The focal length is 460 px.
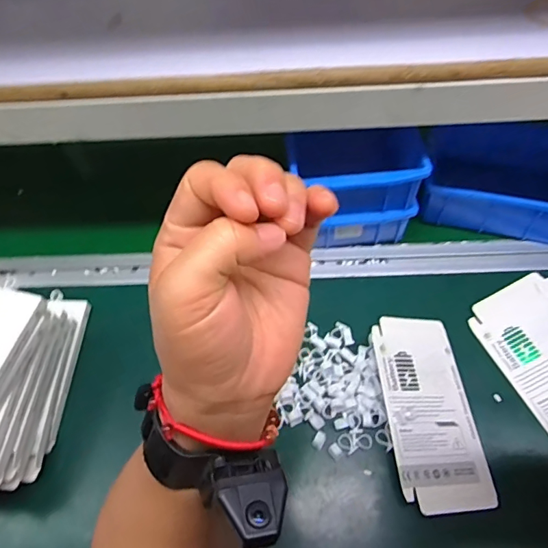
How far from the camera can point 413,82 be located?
0.36 meters

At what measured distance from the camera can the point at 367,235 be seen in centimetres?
52.3

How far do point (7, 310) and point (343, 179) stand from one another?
1.061 feet

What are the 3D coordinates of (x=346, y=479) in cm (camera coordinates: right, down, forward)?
(6.3, 17.9, 40.4)

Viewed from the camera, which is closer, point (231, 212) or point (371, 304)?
point (231, 212)

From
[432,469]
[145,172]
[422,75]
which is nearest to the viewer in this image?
[422,75]

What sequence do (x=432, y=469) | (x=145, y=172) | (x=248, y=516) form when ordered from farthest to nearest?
(x=145, y=172) > (x=432, y=469) > (x=248, y=516)

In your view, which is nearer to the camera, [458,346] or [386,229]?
[458,346]

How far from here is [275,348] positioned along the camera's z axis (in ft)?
0.70

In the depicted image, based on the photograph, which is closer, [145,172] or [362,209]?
[362,209]

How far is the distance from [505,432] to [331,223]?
261mm

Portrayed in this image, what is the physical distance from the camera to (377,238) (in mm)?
527

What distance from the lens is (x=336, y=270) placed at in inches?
20.66

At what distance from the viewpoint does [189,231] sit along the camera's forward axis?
0.21 meters

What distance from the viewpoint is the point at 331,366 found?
44.1 centimetres

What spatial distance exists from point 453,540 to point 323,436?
134 millimetres

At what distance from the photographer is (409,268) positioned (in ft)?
1.71

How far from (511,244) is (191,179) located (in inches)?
17.40

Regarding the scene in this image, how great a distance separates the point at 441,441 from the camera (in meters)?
0.41

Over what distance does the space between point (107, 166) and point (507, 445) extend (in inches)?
29.71

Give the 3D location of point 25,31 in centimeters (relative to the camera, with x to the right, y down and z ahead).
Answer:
(-32.1, -31.4, 59.6)

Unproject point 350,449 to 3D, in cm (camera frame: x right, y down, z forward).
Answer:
(6.8, 15.6, 41.1)

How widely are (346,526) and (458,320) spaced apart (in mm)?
227
